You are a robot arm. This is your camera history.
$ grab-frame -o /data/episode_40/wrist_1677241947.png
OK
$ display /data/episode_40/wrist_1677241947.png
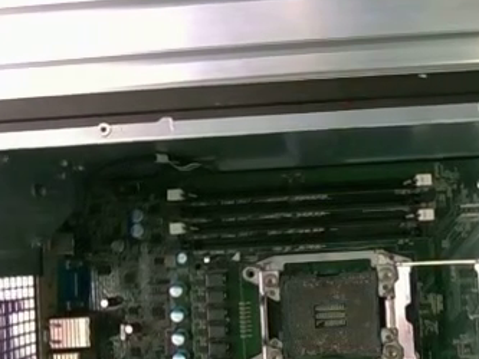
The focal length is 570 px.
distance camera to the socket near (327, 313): 0.337 m
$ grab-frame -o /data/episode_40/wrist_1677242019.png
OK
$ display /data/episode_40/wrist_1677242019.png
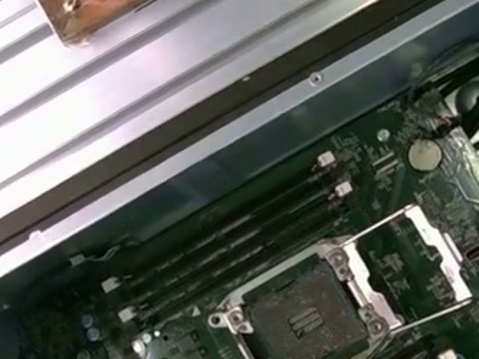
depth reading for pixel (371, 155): 0.347 m
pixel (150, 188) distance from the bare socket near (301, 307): 0.164 m
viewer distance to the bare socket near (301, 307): 0.338 m
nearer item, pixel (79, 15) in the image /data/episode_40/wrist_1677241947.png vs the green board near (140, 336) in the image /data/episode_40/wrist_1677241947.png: The green board near (140, 336) in the image /data/episode_40/wrist_1677241947.png
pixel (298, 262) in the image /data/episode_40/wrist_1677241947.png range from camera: 0.344 m
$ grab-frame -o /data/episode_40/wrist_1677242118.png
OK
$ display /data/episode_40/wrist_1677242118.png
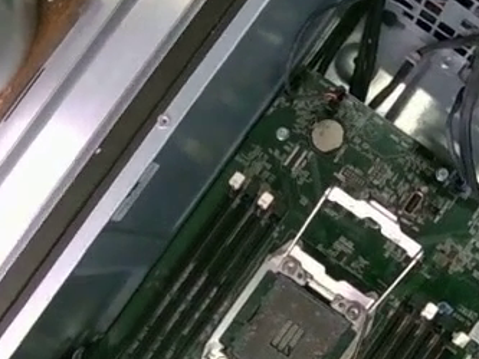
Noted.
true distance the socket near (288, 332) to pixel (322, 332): 0.021 m
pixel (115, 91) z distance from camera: 0.392 m
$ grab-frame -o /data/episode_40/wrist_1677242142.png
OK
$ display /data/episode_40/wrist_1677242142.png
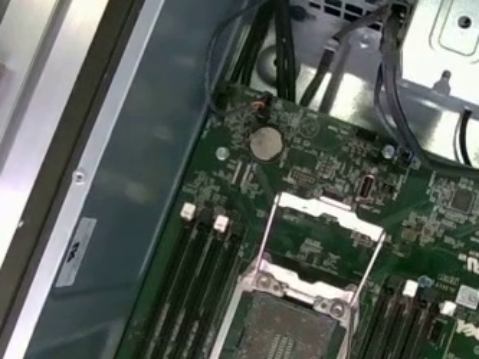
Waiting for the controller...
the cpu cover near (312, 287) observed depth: 0.324 m
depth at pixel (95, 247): 0.258 m
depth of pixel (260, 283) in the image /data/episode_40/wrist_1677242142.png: 0.331 m
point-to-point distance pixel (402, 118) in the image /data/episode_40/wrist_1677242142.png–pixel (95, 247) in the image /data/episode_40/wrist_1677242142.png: 0.163 m
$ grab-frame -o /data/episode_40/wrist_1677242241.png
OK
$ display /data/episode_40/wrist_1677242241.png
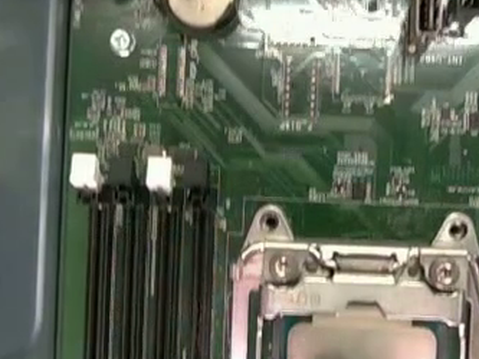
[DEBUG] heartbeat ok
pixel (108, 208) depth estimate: 0.170 m
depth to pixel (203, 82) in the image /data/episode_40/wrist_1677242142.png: 0.329 m
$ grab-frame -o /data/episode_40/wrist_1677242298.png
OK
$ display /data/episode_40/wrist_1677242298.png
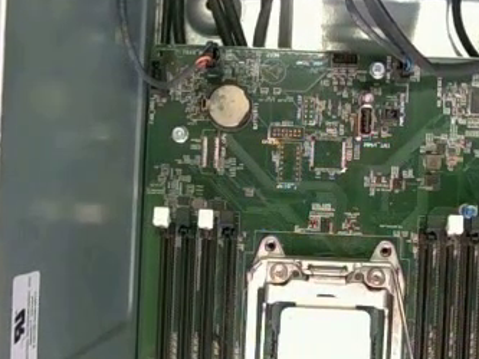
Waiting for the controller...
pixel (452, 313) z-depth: 0.261 m
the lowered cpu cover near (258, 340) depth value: 0.272 m
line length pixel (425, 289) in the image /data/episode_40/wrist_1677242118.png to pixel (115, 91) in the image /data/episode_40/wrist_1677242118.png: 0.237 m
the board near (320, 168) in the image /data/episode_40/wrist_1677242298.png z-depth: 0.276 m
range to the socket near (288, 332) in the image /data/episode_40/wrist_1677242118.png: 0.336 m
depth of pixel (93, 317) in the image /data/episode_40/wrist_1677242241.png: 0.171 m
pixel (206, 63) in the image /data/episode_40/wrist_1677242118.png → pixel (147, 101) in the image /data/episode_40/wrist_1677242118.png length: 0.025 m
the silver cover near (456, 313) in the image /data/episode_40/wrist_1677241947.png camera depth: 0.329 m
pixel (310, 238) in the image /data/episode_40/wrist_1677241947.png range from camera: 0.344 m
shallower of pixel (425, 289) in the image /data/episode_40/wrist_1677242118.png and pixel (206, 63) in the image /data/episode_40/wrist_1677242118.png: Pixel (206, 63) in the image /data/episode_40/wrist_1677242118.png
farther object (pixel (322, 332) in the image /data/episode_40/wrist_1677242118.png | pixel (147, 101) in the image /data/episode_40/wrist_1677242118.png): Pixel (322, 332) in the image /data/episode_40/wrist_1677242118.png
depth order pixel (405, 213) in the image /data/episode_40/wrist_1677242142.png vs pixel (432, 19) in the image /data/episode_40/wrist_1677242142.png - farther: Pixel (405, 213) in the image /data/episode_40/wrist_1677242142.png
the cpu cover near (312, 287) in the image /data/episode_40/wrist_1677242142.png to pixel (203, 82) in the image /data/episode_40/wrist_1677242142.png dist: 0.132 m
